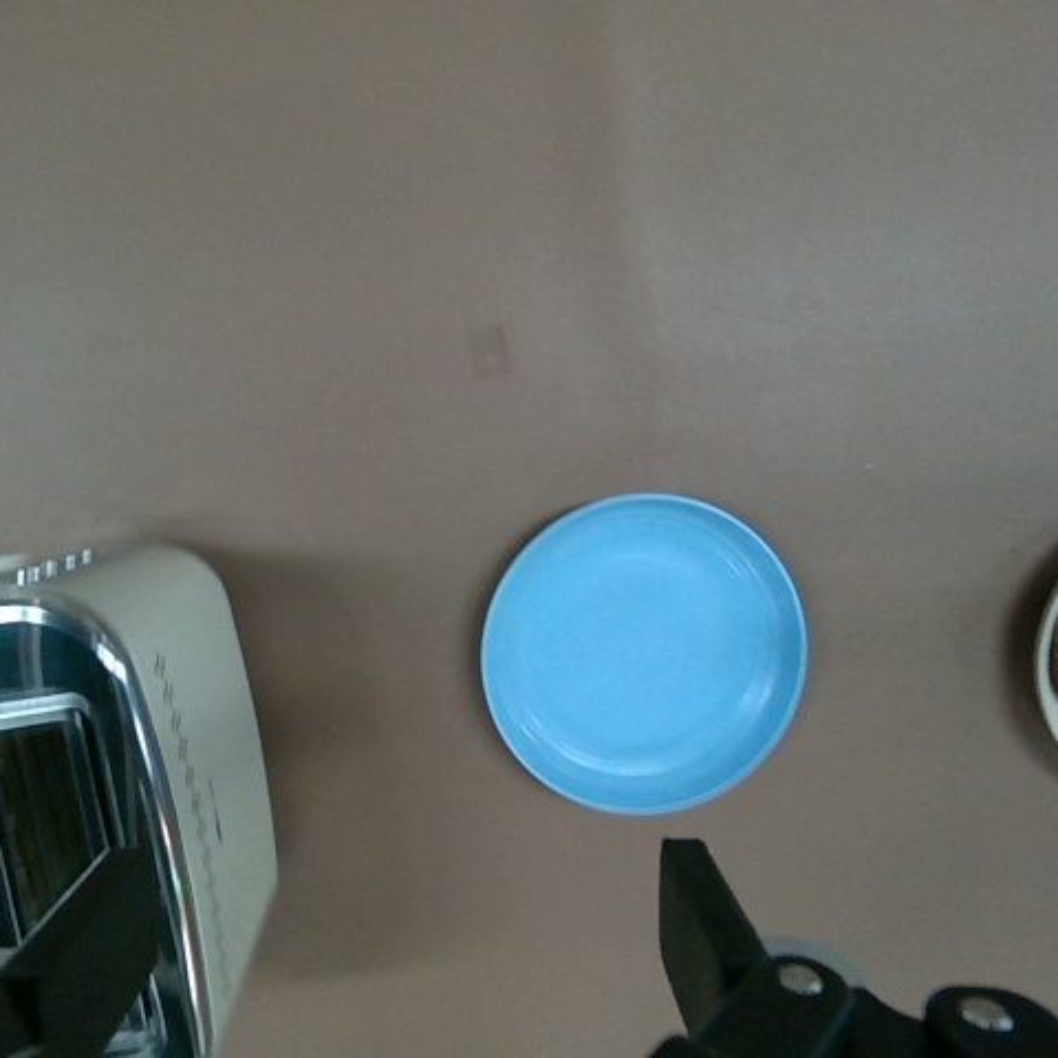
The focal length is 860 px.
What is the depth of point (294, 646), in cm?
53.0
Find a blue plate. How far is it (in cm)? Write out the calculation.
Pixel: (644, 649)
Endpoints: (481, 653), (805, 653)
Apparent span = 805 − 481 = 324 px
Physical span ≈ 19.9 cm
Depth = focal length × physical span / apparent span = 860 × 19.9 / 324 = 52.8 cm
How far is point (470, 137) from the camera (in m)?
0.498
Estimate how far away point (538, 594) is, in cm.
52.4
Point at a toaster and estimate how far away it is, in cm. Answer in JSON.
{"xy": [71, 684], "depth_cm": 34.4}
